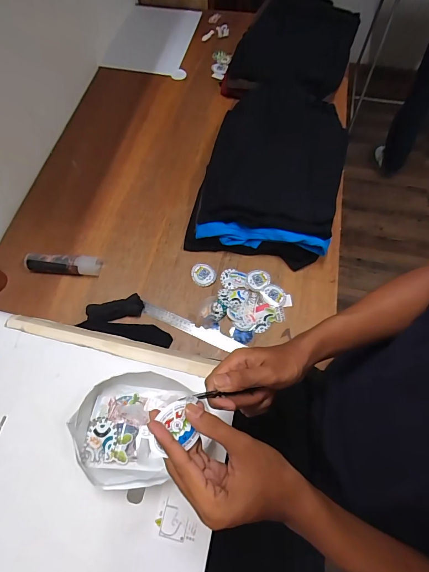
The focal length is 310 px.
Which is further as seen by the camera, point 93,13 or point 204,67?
point 93,13

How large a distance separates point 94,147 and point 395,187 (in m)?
1.779

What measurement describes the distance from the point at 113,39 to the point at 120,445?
1.601 metres

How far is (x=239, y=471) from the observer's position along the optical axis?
10.96 inches

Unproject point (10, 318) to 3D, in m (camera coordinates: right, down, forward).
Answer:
(-0.373, 0.060, 0.569)

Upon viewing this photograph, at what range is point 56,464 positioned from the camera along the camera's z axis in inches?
18.57

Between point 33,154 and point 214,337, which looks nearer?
point 214,337

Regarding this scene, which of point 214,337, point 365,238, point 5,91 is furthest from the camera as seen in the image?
point 365,238

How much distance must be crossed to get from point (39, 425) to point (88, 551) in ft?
0.629

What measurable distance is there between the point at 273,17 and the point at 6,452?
1482 millimetres

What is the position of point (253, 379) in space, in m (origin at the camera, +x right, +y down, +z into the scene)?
(0.042, 0.101, 0.335)

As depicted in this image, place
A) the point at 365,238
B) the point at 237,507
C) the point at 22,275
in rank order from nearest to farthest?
the point at 237,507
the point at 22,275
the point at 365,238

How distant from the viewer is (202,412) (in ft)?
0.996

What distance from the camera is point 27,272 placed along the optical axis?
80.9cm

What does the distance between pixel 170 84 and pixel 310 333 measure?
3.432 feet

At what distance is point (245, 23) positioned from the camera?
121.9cm

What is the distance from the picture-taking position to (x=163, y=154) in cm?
95.5

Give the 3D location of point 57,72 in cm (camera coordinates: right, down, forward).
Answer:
(-57.7, -78.5, 114.4)

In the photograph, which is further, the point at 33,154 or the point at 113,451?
the point at 33,154

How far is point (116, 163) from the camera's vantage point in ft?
3.095

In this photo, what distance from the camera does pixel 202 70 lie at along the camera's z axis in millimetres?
1106

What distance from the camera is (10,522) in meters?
0.444

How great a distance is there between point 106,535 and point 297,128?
47.60 inches
